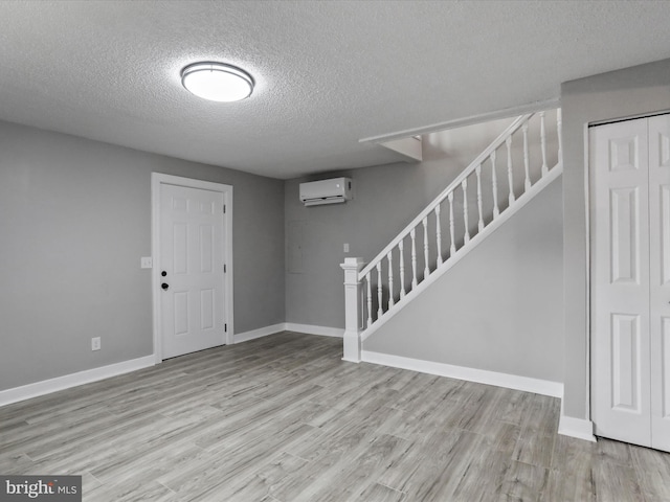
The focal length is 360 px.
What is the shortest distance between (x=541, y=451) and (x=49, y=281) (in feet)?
13.3

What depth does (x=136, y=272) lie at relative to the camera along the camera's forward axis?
3887 mm

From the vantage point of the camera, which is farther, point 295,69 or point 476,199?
point 476,199

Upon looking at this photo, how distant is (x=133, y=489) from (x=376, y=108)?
9.58ft

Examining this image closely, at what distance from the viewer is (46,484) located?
194 centimetres

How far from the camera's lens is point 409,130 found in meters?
3.40

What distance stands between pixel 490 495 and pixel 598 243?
1668mm

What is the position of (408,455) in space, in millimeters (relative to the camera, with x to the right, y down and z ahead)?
(441, 1224, 2166)

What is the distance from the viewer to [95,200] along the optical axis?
3562 mm

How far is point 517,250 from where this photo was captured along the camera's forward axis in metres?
3.19

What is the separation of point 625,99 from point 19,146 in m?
4.56

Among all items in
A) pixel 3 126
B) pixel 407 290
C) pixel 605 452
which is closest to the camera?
pixel 605 452

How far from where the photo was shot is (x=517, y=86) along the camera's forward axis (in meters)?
2.53

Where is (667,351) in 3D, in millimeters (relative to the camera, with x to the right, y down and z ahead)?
(1993, 606, 2172)

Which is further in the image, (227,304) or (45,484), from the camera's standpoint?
(227,304)

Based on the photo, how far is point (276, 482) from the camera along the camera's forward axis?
1.92 m

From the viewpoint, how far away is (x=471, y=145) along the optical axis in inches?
165

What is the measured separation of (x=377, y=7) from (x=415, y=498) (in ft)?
7.76

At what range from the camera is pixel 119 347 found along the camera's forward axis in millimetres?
3725

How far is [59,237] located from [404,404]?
11.1ft

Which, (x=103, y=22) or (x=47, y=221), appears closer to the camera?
(x=103, y=22)

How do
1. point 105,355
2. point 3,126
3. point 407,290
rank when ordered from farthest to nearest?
point 407,290, point 105,355, point 3,126

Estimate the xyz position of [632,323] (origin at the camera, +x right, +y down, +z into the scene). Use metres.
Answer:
(1.86, 0.45, 2.26)
